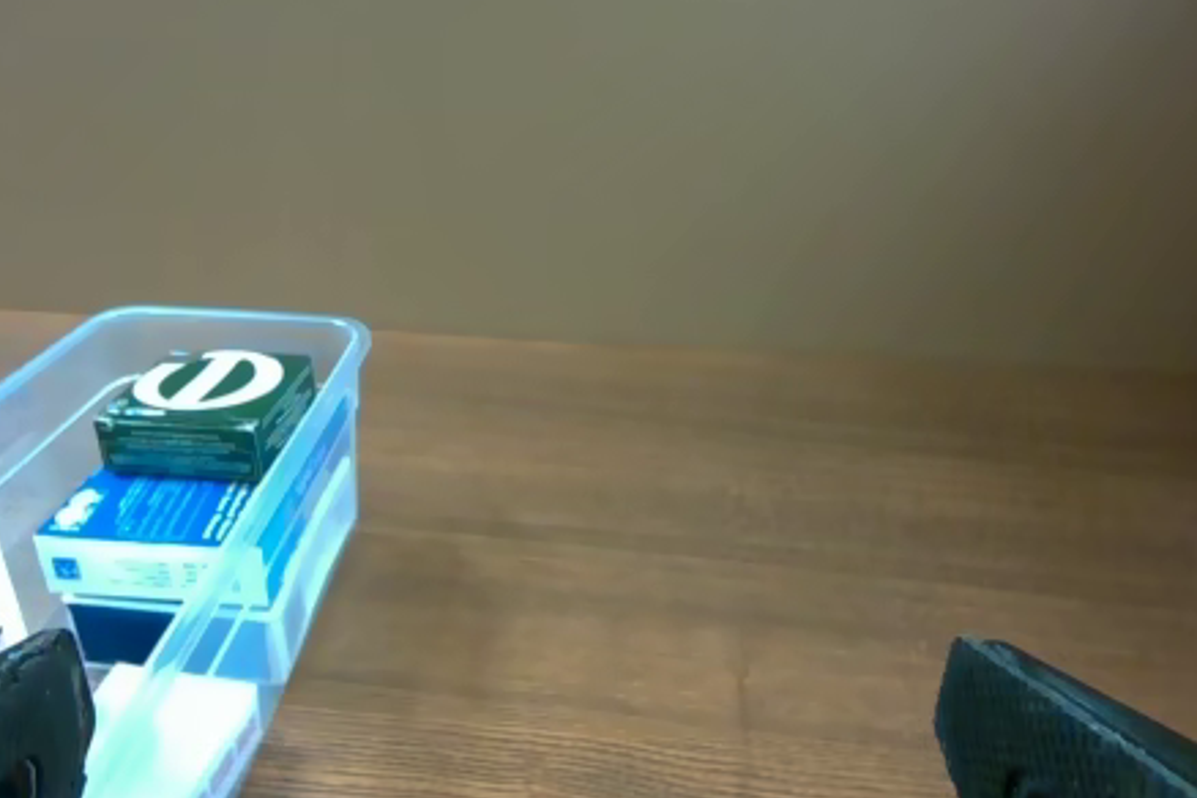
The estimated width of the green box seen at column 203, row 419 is 72 millimeters.
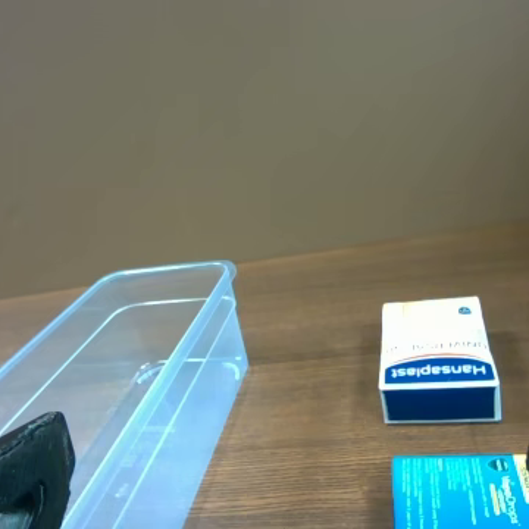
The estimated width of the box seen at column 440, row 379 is 78 millimeters.
